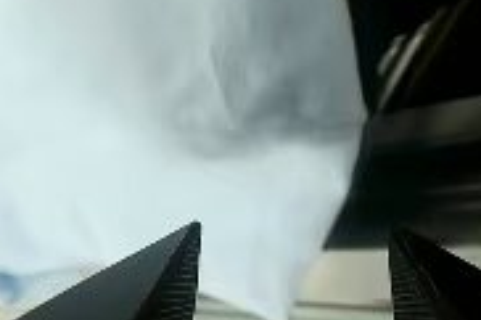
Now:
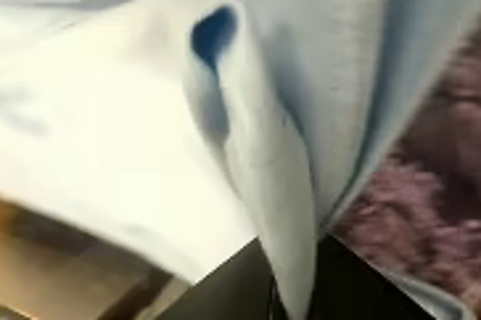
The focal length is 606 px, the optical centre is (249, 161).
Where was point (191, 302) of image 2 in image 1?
on the gripper
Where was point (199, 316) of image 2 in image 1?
on the gripper
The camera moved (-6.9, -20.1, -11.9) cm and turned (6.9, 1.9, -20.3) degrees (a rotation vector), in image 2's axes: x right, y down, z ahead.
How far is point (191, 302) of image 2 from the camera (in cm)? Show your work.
In image 1: it moves with the camera, so can't triangulate
Depth ≈ 12.1 cm
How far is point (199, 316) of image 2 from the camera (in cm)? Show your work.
In image 1: it moves with the camera, so can't triangulate
Depth ≈ 11.5 cm
